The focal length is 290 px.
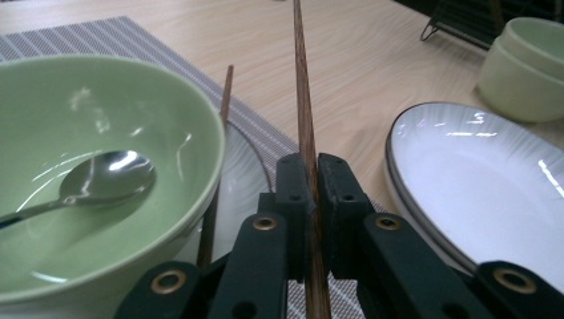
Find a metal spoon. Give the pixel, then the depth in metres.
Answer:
(105,180), 0.157 metres

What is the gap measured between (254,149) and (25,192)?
12.3cm

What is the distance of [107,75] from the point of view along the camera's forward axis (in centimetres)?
15.5

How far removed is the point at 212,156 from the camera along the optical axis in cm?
13.5

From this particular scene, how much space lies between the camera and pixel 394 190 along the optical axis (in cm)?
19.2

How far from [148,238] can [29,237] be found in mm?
55

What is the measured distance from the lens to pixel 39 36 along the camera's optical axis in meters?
0.27

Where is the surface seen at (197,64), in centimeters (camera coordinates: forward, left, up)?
(29.6, 8.8, 9.8)

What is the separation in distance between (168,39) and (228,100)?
125 millimetres

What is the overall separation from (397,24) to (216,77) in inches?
14.63

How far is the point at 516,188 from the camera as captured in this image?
0.25 meters

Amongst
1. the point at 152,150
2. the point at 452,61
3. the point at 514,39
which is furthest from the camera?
the point at 452,61

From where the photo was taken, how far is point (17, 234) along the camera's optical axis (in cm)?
14.1

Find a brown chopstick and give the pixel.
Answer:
(305, 100)

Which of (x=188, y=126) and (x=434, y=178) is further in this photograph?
(x=434, y=178)

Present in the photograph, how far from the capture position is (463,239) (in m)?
0.20

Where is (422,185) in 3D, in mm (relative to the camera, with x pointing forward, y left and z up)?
(226, -110, -20)

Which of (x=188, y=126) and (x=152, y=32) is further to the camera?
(x=152, y=32)

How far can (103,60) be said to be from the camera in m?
0.15

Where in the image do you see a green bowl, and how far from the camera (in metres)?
(85, 133), 0.166 metres

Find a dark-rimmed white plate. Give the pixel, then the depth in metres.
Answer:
(479, 173), 0.251 metres
